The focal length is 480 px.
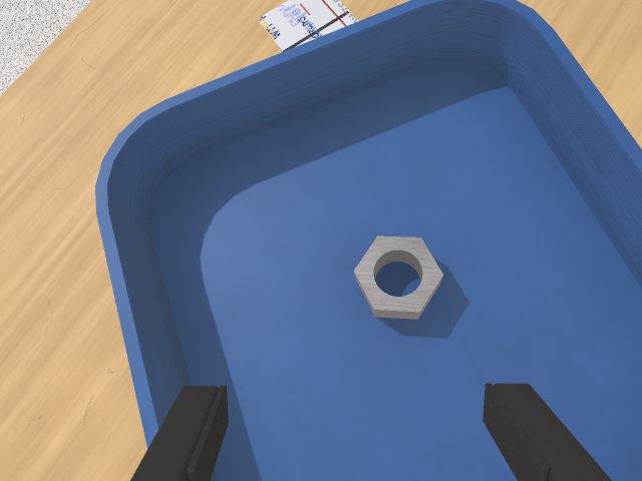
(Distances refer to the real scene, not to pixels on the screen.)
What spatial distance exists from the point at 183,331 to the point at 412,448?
0.135 metres

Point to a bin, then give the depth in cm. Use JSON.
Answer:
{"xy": [346, 164], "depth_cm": 28.9}

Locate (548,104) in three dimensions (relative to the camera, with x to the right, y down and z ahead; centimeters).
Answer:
(12.2, -7.3, 26.0)

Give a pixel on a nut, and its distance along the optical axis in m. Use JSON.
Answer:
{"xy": [402, 254], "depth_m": 0.252}

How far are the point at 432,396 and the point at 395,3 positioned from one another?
254 mm

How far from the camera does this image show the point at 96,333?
27.9 cm

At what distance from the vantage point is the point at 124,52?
347 mm

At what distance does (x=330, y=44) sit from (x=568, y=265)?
17.1 centimetres

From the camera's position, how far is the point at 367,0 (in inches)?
13.09

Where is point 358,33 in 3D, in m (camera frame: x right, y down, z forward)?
(0.020, -0.110, 0.258)

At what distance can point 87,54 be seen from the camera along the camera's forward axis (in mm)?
351

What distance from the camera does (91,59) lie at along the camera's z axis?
0.349 meters

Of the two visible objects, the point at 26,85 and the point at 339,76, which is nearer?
the point at 339,76

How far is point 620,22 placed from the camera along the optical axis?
11.80 inches

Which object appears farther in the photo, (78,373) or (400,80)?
(400,80)

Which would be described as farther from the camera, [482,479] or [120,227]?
[120,227]

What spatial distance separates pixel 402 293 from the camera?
0.851ft

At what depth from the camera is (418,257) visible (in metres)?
0.244

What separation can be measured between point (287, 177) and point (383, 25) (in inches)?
3.93
